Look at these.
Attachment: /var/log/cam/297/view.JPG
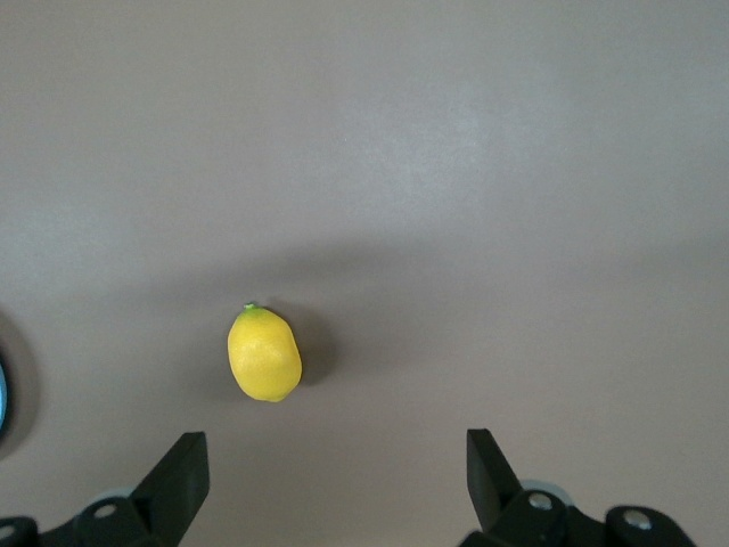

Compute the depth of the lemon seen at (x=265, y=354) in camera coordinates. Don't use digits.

fifteen inches

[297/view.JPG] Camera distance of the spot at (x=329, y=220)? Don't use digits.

seventeen inches

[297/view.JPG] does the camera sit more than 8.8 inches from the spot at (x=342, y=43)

yes

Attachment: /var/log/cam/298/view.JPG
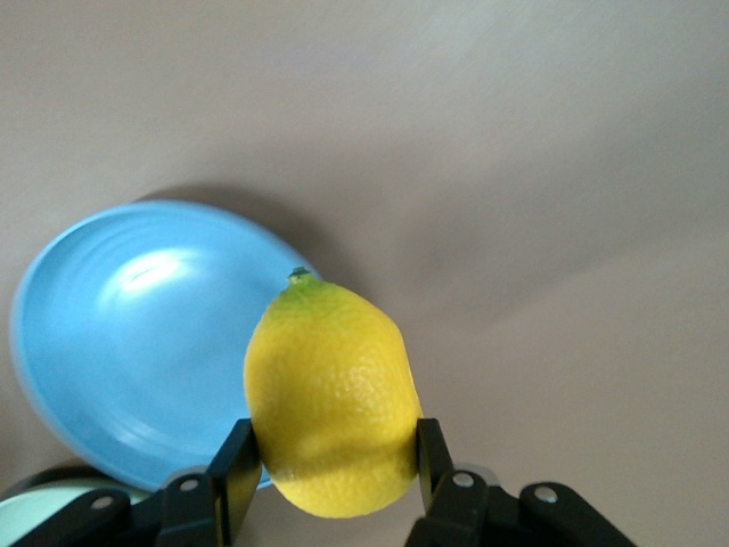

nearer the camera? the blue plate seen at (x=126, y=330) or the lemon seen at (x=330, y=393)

the lemon

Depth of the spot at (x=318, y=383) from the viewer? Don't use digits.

five inches

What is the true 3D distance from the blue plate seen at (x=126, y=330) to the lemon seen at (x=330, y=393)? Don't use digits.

eight inches

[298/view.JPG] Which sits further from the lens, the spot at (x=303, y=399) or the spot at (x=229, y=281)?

the spot at (x=229, y=281)

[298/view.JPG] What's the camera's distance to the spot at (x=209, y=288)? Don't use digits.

ten inches

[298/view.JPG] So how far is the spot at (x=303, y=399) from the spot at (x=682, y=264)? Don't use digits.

ten inches

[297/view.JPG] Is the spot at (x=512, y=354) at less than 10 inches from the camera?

no

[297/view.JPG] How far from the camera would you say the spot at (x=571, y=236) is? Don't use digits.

seventeen inches

